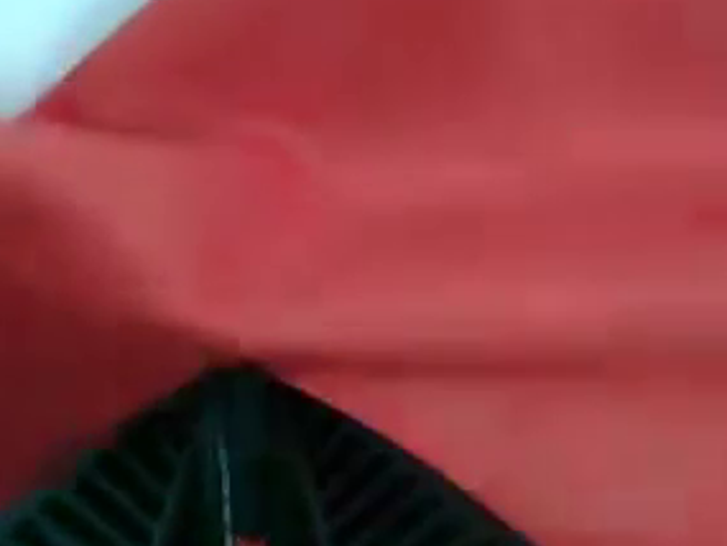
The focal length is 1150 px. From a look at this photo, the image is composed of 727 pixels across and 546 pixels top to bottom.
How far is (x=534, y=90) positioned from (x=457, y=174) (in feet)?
0.042

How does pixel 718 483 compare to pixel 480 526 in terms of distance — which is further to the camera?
pixel 718 483

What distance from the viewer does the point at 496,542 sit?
0.101 meters

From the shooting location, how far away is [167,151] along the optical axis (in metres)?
0.128

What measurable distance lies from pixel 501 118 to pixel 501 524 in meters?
0.049

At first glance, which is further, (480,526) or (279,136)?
(279,136)

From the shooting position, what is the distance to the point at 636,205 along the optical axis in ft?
0.443

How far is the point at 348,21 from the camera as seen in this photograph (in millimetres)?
126

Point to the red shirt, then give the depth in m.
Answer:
(651, 93), 0.132 m

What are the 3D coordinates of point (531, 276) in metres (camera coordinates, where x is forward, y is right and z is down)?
(0.134, 0.019, 0.000)

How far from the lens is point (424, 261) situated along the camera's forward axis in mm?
133

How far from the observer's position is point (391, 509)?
0.106 meters

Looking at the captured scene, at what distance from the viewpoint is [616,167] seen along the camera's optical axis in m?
0.134

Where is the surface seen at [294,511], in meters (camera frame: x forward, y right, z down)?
(0.114, -0.007, 0.023)

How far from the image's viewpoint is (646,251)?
0.444 ft

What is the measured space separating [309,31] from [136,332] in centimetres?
3.9

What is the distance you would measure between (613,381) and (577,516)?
0.063 ft
